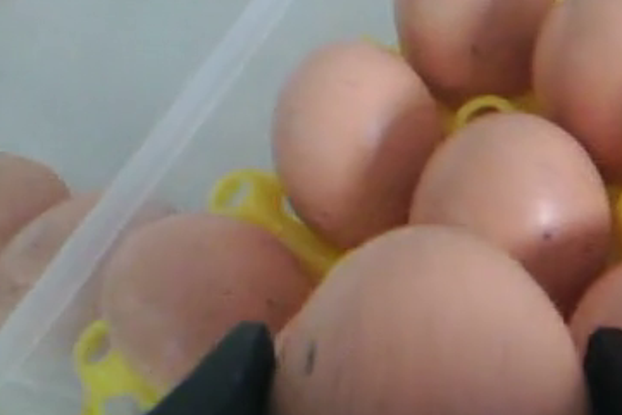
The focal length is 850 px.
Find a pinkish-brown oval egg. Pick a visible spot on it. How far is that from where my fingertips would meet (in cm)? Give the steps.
Where the fingertips would meet: at (433, 386), depth ≈ 12.0 cm
Pinkish-brown oval egg: at (514, 179), depth ≈ 16.1 cm
Forward = object depth − fingertip depth = 16.1 − 12.0 = 4.1 cm
Right of the fingertips ≈ 1.5 cm
Down from the fingertips ≈ -2.8 cm
Distance = √(forward² + right² + down²) = √(4.1² + 1.5² + (-2.8)²) = 5.2 cm
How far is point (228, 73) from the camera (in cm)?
22.1
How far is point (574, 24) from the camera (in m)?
0.177
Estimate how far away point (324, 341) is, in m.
0.096
